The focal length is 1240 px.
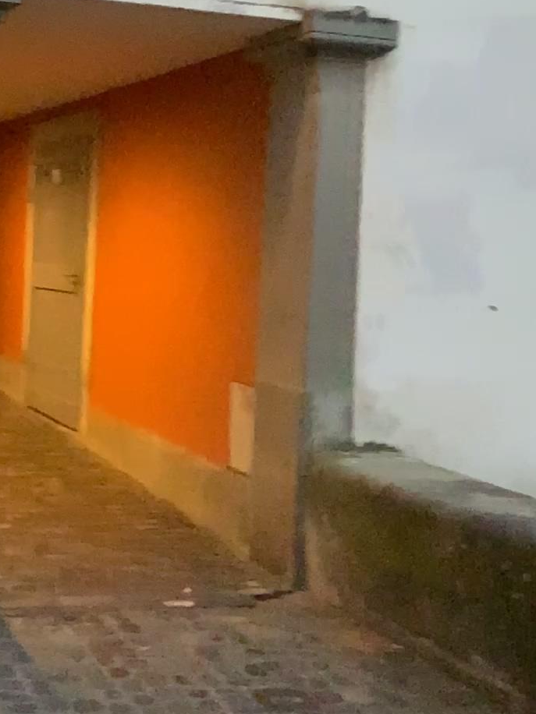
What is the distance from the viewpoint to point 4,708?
3548mm

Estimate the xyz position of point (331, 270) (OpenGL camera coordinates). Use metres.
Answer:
(0.25, 0.34, -4.97)

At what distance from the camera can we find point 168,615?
4.49 meters

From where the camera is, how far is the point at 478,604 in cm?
406

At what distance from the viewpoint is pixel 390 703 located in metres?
3.86

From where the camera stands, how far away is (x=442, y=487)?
4.39m

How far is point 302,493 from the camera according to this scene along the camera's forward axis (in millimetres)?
4836

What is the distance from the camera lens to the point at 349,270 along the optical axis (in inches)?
196

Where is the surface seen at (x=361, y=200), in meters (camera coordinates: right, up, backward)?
(0.37, 0.62, -4.94)

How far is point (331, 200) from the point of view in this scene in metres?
4.93

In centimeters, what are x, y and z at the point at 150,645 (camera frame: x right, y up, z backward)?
(-39, -96, -420)

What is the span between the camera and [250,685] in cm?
392
